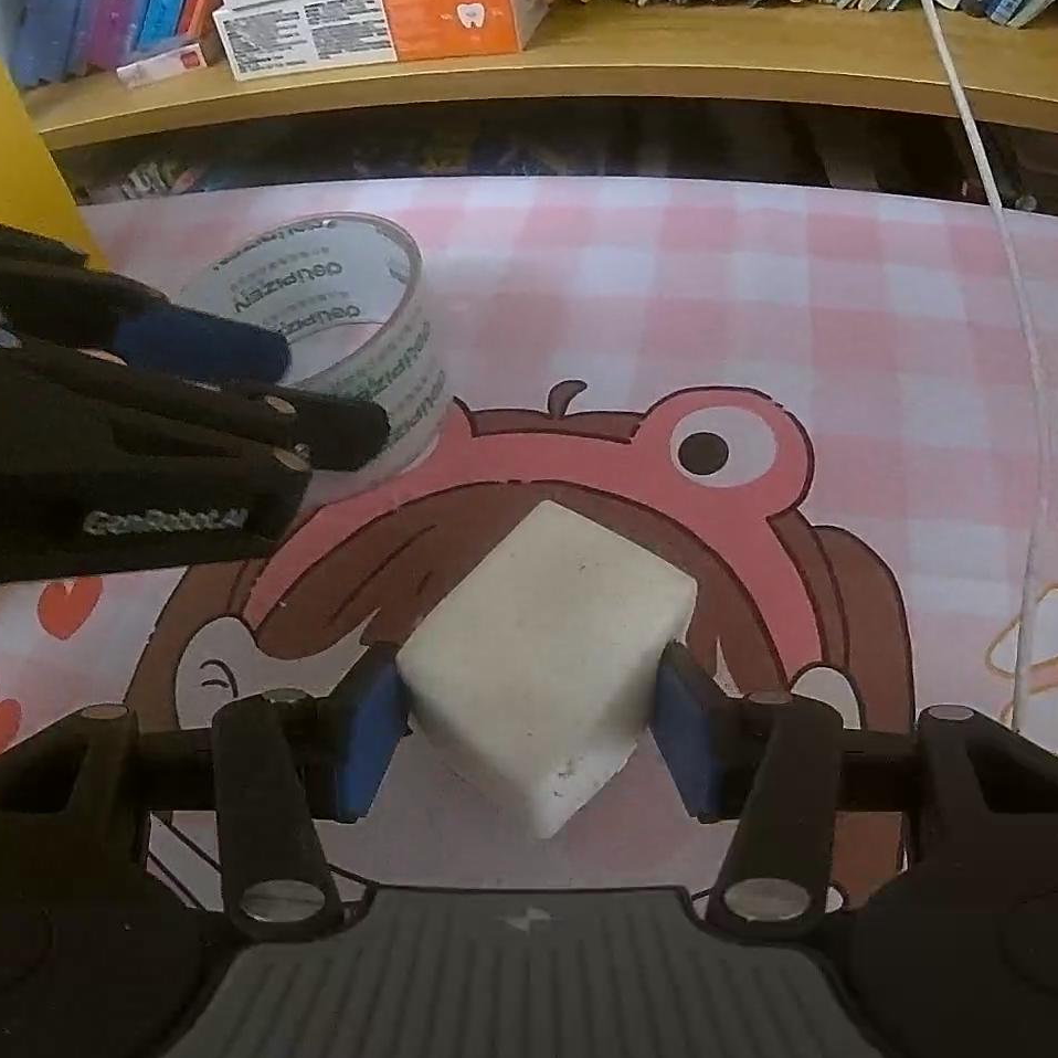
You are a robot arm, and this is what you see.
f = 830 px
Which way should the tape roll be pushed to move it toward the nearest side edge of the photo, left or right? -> left
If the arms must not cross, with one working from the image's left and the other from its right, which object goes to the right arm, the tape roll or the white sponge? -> the white sponge
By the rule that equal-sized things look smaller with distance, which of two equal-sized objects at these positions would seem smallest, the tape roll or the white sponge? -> the tape roll
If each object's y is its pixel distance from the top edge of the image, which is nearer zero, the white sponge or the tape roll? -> the tape roll
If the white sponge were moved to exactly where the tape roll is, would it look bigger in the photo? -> no
